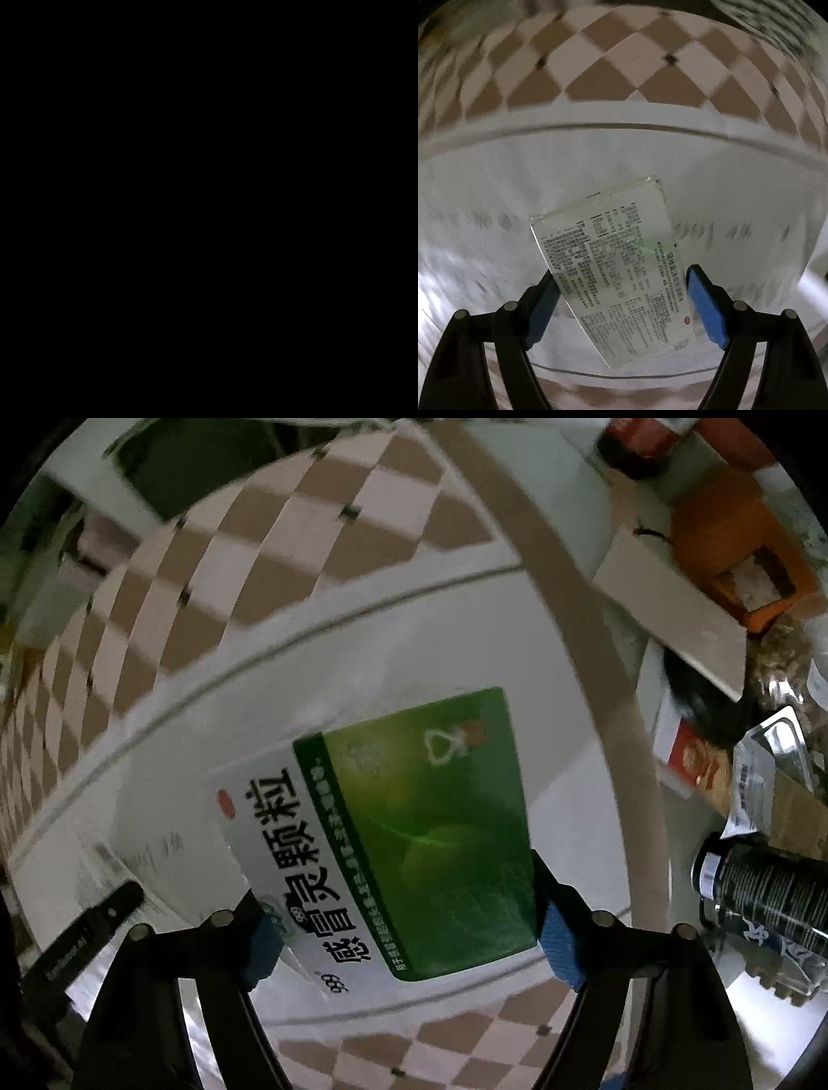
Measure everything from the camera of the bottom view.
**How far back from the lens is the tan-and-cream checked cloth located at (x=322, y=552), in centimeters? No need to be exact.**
Close to 15 centimeters.

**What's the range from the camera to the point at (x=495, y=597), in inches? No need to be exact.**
Looks like 6 inches.

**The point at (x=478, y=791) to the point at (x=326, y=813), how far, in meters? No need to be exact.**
0.04 meters

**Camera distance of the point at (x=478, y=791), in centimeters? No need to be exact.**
It's 8 centimeters away.

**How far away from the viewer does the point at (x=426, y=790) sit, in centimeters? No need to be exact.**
I'd estimate 7 centimeters.

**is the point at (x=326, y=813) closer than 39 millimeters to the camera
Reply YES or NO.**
NO

